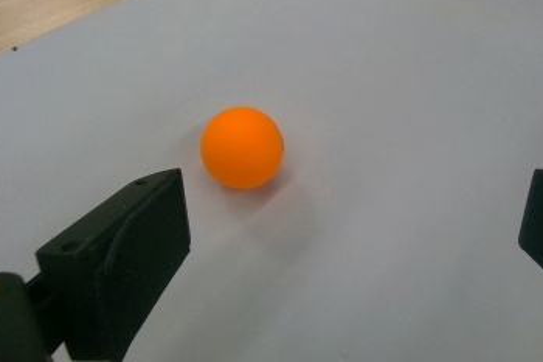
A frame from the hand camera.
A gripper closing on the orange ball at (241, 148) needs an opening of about 3.9cm.
